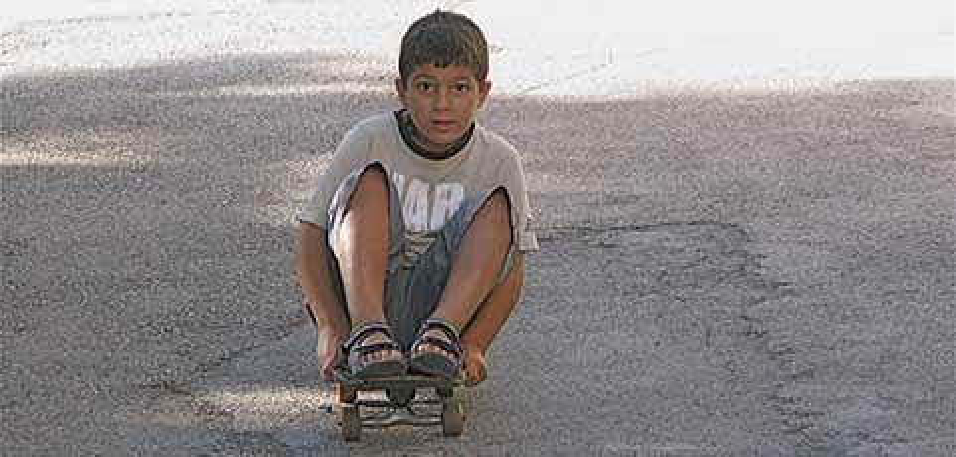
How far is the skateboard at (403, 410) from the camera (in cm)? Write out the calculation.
Opposite edges: (325, 407), (464, 416)
Real size ≈ 30.3 cm
Apparent size = √((464 − 325)² + (416 − 407)²) = 139 px
Focal length ≈ 3700 px
Depth = focal length × real size / apparent size = 3700 × 30.3 / 139 = 806.5 cm
